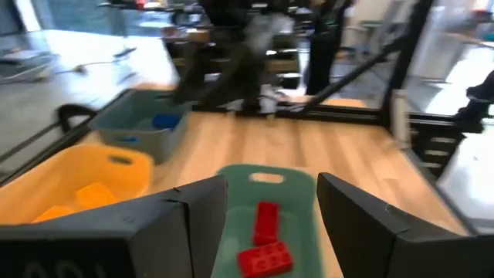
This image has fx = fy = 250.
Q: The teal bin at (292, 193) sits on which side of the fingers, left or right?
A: Right.
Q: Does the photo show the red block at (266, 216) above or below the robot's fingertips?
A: Below.
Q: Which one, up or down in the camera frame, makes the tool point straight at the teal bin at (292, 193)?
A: Down.
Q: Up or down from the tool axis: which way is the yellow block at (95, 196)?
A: Down.
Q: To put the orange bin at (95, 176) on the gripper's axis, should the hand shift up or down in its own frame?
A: Down.
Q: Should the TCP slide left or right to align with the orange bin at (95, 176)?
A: Left.
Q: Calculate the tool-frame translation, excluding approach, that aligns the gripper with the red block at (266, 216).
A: Right: 0.5 inches; down: 6.7 inches.
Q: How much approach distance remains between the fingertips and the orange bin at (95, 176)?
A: 10.5 inches.
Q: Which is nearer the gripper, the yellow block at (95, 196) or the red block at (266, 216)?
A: The red block.
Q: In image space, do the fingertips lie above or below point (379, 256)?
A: Above.
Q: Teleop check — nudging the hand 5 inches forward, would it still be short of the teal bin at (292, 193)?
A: Yes.
